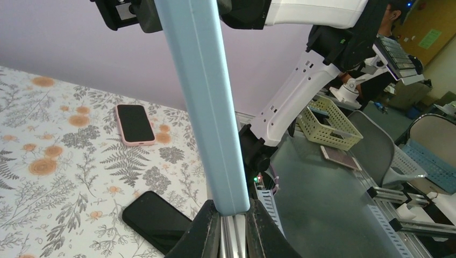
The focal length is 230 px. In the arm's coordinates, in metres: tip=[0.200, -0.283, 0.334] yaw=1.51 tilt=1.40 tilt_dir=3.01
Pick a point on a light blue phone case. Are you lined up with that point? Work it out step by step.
Light blue phone case: at (201, 97)
Going straight down, the gripper lands: below the image
Gap right in the image ~ -0.027 m
Gap up in the image ~ -0.004 m
Image right, in the arm's axes = (cos(yaw), sin(yaw)) = (cos(1.51), sin(1.51)) = (0.061, 0.998)
Image up, in the arm's axes = (-sin(yaw), cos(yaw)) = (-0.998, 0.061)
Move = gap right * image right + gap up * image up = -0.027 * (0.061, 0.998) + (-0.004) * (-0.998, 0.061) = (0.002, -0.027) m
New position = tip + move = (0.200, -0.283) + (0.002, -0.027) = (0.202, -0.310) m
Length of the move = sqrt(0.002**2 + (-0.027)**2) = 0.027 m
Lined up (within 0.02 m)? 0.027 >= 0.02, so no
